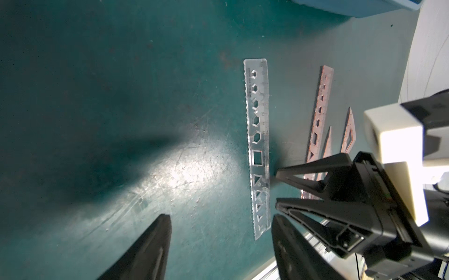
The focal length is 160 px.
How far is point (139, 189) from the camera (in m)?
0.118
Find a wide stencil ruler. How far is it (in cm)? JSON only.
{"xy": [256, 68], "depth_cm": 15.7}
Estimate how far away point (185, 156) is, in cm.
13.3
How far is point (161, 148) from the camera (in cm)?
12.2
